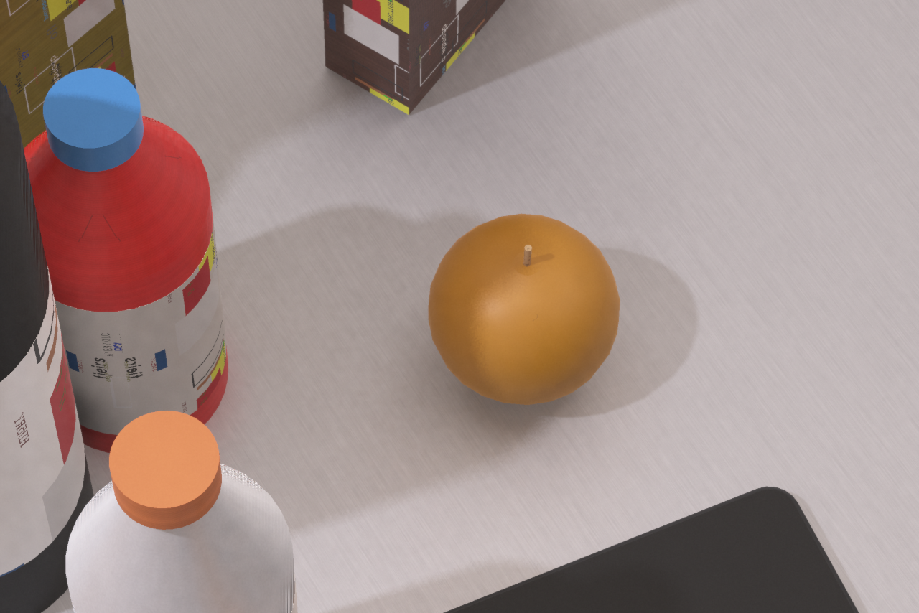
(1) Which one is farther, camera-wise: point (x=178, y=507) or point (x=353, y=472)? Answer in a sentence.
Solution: Between point (x=178, y=507) and point (x=353, y=472), the one lying at greater depth is point (x=353, y=472).
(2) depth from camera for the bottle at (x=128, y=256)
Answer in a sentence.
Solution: The camera sees the bottle at (x=128, y=256) at a depth of 0.922 m.
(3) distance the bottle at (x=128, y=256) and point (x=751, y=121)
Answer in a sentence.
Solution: The segment joining the bottle at (x=128, y=256) and point (x=751, y=121) has a length of 0.286 m.
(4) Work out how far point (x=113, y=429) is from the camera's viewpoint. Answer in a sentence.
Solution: Along the camera's viewing axis, point (x=113, y=429) is 1.009 m out.
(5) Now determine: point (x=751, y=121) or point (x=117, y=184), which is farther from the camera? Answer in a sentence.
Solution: Of point (x=751, y=121) and point (x=117, y=184), the more distant from the viewpoint is point (x=751, y=121).
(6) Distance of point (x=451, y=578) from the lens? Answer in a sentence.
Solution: From where the picture was taken, point (x=451, y=578) is about 1.003 m away.
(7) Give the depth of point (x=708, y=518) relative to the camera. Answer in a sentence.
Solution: The camera's distance to point (x=708, y=518) comes out to 1.007 m.
